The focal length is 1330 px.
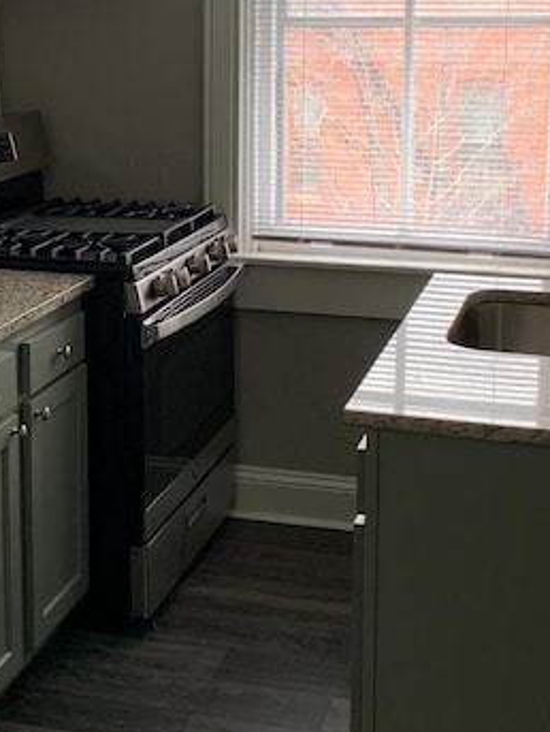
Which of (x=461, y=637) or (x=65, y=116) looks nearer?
(x=461, y=637)

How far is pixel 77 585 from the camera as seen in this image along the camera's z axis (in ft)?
10.7

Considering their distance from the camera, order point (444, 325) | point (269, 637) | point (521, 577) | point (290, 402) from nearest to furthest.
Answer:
1. point (521, 577)
2. point (444, 325)
3. point (269, 637)
4. point (290, 402)

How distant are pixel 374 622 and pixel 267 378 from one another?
1.70m

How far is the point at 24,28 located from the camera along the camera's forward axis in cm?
384

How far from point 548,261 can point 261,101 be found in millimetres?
917

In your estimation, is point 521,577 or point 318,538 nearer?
point 521,577

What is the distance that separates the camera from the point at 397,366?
2.50 metres

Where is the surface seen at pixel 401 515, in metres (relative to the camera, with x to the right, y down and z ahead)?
(0.21, 0.24, 2.25)

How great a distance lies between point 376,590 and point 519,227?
5.29 ft

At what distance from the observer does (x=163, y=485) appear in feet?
11.1

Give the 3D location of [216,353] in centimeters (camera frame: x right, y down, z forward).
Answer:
(-16, -4, 373)

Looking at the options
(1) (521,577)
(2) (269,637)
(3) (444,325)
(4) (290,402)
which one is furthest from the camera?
(4) (290,402)

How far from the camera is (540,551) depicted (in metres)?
2.21

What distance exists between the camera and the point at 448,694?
7.55 ft

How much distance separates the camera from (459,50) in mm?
3555

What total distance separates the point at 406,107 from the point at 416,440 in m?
1.64

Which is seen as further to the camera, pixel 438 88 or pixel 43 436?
pixel 438 88

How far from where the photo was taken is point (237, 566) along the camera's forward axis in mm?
3734

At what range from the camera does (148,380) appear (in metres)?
3.23

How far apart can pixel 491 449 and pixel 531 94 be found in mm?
1641

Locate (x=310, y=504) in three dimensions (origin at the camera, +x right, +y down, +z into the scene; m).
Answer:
(0.10, 0.40, 4.01)

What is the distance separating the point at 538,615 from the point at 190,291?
1459 millimetres
